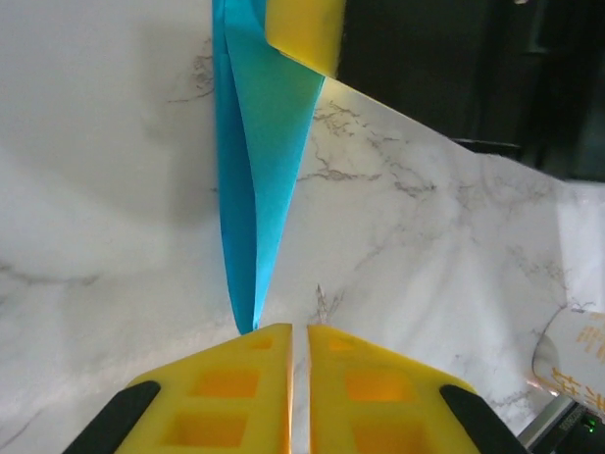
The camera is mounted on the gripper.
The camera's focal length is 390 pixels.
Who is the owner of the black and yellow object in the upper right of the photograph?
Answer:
The photograph does not show who owns that object, so I cannot tell.
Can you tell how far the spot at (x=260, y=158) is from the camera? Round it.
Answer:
12 centimeters.
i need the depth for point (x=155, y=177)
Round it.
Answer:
11 centimeters.
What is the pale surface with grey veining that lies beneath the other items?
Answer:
A marble-patterned surface
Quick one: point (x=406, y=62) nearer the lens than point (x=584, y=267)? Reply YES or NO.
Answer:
YES.
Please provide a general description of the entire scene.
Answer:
Two yellow gripper fingers with dark outer parts point toward a folded, pointed blue item on a white, grey-veined surface. A black and yellow object occupies the upper right. At the lower right edge, a pale item with orange markings and a dark device are partly visible.
